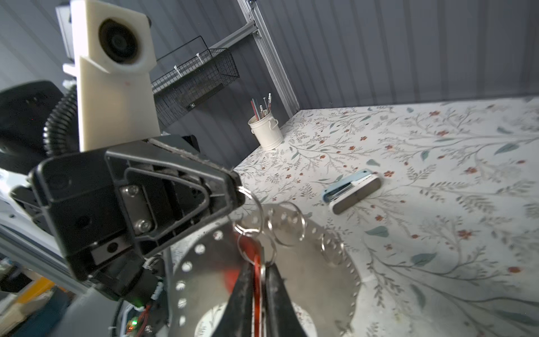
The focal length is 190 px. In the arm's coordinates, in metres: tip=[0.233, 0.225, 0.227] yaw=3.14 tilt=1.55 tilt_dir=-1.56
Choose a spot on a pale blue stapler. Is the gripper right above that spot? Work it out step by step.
Pale blue stapler: at (351, 191)
Spot straight below the gripper: below the image
Error right in the image: about 0.099 m
Error up in the image: about 0.221 m
Image right, in the arm's axes = (cos(yaw), sin(yaw)) = (cos(3.14), sin(3.14)) = (-1.000, 0.002)
Image up, in the arm's axes = (-sin(yaw), cos(yaw)) = (-0.002, -1.000)
Move = error right * image right + error up * image up = 0.099 * (-1.000, 0.002) + 0.221 * (-0.002, -1.000) = (-0.099, -0.221) m
Goal = tip + move = (0.233, 0.225) + (-0.099, -0.221) = (0.134, 0.004) m
Length of the move = sqrt((-0.099)^2 + (-0.221)^2) = 0.242 m
Lined up (within 0.02 m)? 0.242 >= 0.02, so no
